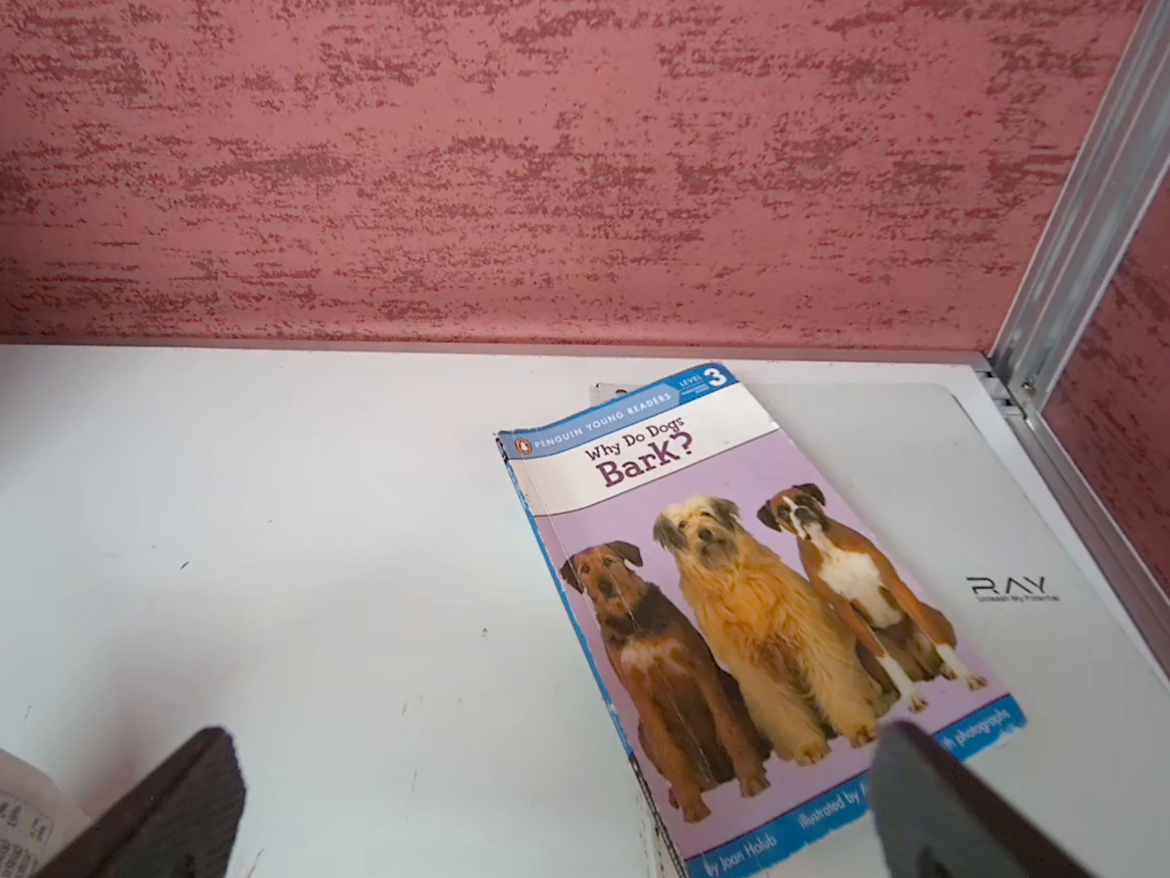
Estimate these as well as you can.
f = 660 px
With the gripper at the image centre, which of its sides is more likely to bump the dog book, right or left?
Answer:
right
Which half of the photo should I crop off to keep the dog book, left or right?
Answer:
left
